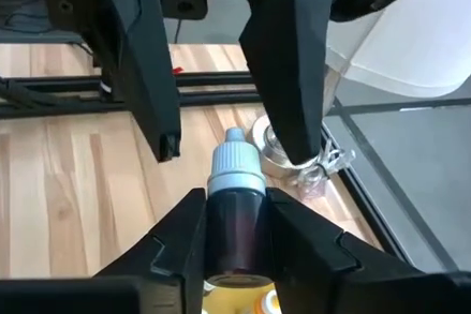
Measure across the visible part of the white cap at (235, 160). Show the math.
Real size ~ 1.4 cm
Endpoints: (213, 161), (259, 160)
Size in the image = sqrt((259 - 213)**2 + (161 - 160)**2) = 46 px
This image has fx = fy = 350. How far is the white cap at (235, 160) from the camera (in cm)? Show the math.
Depth = focal length * real size / size in the image = 350 * 1.4 / 46 = 10.7 cm
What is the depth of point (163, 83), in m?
0.092
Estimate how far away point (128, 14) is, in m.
0.092
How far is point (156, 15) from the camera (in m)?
0.095
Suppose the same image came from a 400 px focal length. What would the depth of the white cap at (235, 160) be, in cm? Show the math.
Depth = focal length * real size / size in the image = 400 * 1.4 / 46 = 12.2 cm
